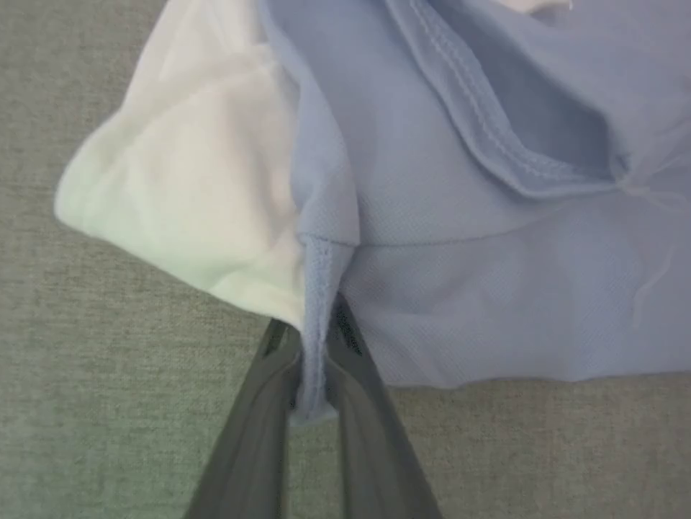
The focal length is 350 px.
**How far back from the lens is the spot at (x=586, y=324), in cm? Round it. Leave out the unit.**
12

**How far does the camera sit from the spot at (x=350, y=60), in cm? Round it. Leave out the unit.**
11

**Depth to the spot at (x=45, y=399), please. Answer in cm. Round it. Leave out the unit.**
9

